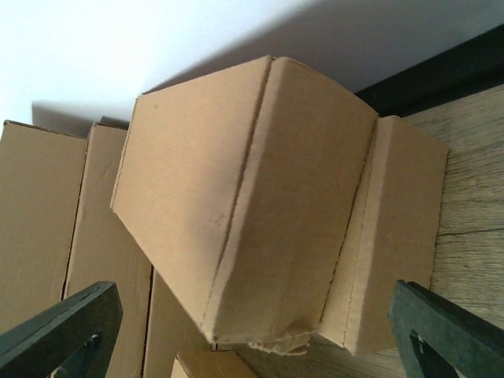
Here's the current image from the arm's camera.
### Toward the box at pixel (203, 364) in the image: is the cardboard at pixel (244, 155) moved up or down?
Down

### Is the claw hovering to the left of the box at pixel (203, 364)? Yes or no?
No

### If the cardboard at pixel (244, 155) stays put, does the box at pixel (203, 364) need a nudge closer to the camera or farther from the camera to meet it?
Closer

